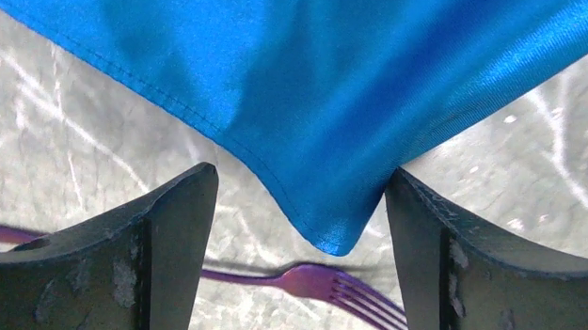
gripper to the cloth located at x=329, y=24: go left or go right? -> right
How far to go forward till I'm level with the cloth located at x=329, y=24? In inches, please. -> around 0.9 in
